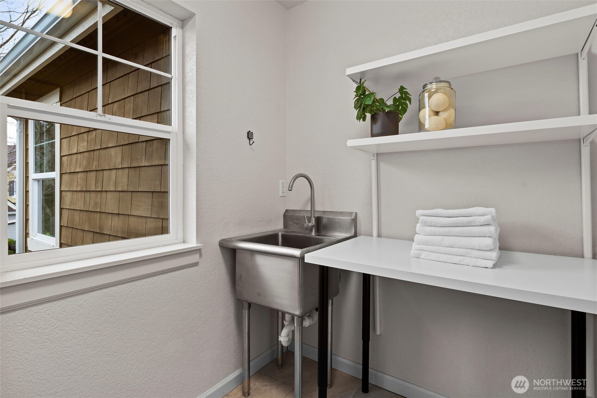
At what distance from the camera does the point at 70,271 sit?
1066mm

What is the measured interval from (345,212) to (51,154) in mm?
1423

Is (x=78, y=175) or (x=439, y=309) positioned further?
(x=439, y=309)

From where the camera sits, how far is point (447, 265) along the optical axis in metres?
1.12

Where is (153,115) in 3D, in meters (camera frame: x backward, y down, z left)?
(-1.47, -0.40, 0.70)

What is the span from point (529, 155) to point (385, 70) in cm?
74

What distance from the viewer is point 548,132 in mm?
1125

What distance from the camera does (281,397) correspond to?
5.36 feet

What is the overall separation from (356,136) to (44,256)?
155 centimetres

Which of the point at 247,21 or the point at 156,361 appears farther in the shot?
the point at 247,21

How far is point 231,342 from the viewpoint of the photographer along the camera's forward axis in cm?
171

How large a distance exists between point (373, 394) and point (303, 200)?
1.19m

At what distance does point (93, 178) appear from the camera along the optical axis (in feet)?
4.12

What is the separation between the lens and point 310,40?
2.01 meters

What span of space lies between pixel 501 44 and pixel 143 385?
204 centimetres

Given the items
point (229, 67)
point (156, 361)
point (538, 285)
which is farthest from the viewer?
point (229, 67)

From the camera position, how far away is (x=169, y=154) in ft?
4.99

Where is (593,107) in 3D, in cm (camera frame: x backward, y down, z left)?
(-122, -37, -118)

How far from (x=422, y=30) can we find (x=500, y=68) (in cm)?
44

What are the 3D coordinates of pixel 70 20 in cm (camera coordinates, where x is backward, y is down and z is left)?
(-119, -70, 89)

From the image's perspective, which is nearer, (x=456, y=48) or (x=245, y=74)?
(x=456, y=48)

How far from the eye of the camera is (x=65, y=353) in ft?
3.56

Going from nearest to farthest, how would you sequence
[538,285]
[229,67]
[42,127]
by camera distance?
1. [538,285]
2. [42,127]
3. [229,67]
